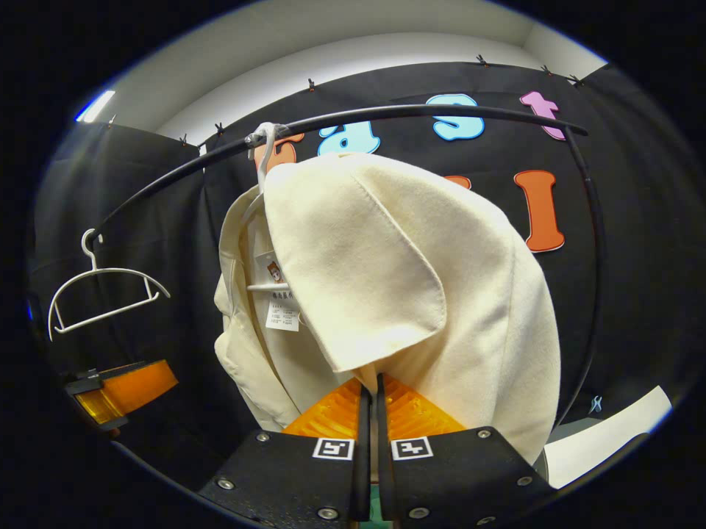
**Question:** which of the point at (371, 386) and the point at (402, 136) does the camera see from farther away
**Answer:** the point at (402, 136)

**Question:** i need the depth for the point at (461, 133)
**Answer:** 0.621 m

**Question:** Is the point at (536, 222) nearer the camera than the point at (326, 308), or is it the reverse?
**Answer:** the point at (326, 308)

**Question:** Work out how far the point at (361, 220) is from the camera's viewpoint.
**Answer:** 0.121 m

